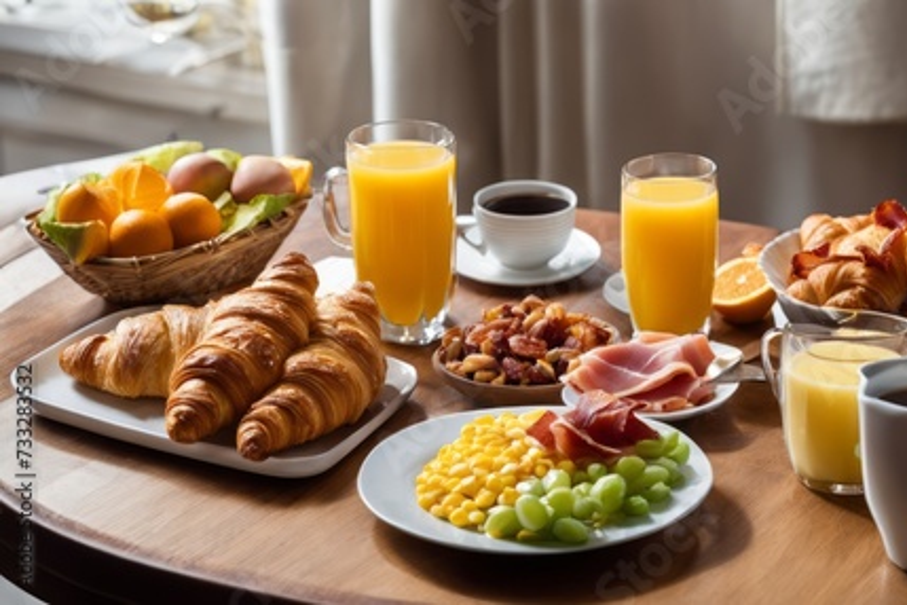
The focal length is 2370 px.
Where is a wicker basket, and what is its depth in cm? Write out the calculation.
Location: (178, 265)
Edge pixels: (66, 273), (278, 248)
Apparent size = sqrt((278 - 66)^2 + (273 - 248)^2) = 213 px
True size: about 17.7 cm
Distance from the camera = focal length * true size / apparent size = 2370 * 17.7 / 213 = 196.9 cm
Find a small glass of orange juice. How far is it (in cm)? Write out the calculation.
Location: (400, 223)
Edge pixels: (387, 121), (415, 343)
Apparent size = sqrt((415 - 387)^2 + (343 - 121)^2) = 224 px
True size: about 18.2 cm
Distance from the camera = focal length * true size / apparent size = 2370 * 18.2 / 224 = 192.6 cm
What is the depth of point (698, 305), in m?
1.909
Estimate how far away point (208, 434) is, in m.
1.711
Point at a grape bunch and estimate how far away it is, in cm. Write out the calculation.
Location: (590, 493)
Edge pixels: (485, 532), (688, 457)
Apparent size = sqrt((688 - 485)^2 + (532 - 457)^2) = 216 px
True size: about 14.5 cm
Distance from the camera = focal length * true size / apparent size = 2370 * 14.5 / 216 = 159.1 cm
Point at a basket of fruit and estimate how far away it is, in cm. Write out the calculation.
Location: (172, 223)
Edge pixels: (41, 246), (309, 195)
Apparent size = sqrt((309 - 41)^2 + (246 - 195)^2) = 273 px
True size: about 22.8 cm
Distance from the camera = focal length * true size / apparent size = 2370 * 22.8 / 273 = 197.9 cm
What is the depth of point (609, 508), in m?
1.587
